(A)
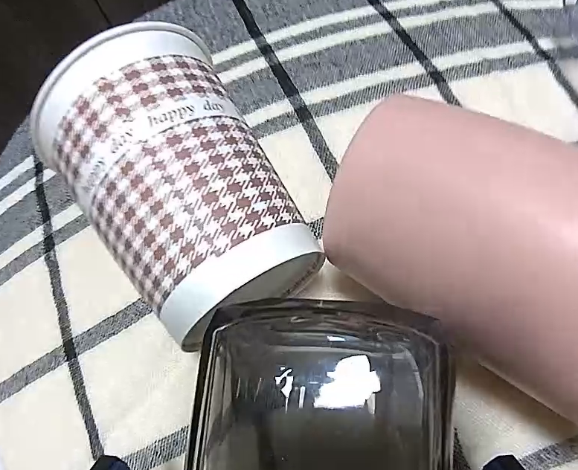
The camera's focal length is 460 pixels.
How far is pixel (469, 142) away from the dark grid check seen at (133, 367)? About 5.3 in apart.
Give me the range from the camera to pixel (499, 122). It's about 4.4 in away.
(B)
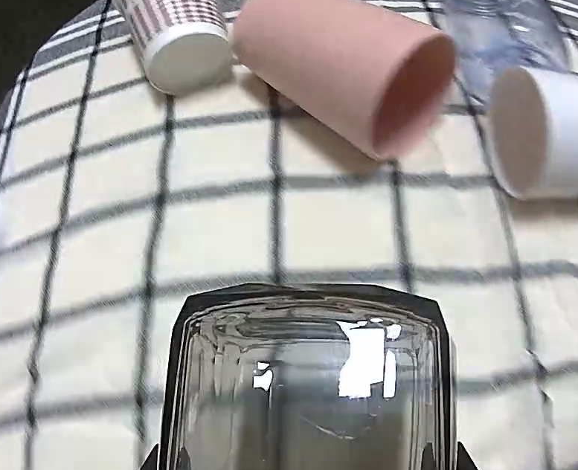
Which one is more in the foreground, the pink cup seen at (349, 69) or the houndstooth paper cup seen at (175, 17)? the pink cup
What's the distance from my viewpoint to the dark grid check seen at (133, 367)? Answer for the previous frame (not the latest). 6.2 in from the camera.
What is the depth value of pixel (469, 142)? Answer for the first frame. The depth is 4.1 in.
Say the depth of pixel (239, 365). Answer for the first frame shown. About 3.9 in.
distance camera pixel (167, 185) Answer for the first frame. About 4.7 in from the camera.
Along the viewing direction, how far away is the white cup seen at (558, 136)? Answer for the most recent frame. Its depth is about 6.9 in.
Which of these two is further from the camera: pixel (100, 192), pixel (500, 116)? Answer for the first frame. Pixel (500, 116), I'd say.
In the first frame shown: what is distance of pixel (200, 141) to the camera I'd estimate 4.9 in.
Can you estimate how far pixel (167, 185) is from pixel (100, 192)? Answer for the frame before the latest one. Best guess: 0.9 in.
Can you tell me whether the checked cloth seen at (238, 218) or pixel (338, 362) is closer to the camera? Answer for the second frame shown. Pixel (338, 362) is nearer the lens.
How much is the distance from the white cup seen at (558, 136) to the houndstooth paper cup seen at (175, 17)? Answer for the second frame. Approximately 8.1 in.
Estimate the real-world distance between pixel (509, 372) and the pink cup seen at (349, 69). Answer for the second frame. That's roughly 6.1 in.
